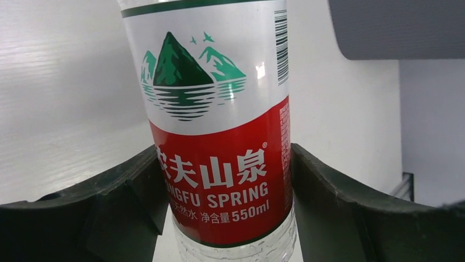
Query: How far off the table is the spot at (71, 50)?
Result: ~0.0 centimetres.
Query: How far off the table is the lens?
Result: ~26.2 centimetres.
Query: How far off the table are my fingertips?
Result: ~14.4 centimetres.
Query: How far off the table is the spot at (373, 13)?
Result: ~7.0 centimetres.
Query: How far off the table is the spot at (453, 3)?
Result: ~16.5 centimetres.
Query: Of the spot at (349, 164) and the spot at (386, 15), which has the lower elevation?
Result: The spot at (349, 164).
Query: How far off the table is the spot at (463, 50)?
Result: ~17.2 centimetres.
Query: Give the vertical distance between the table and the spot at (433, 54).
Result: ~13.8 centimetres.
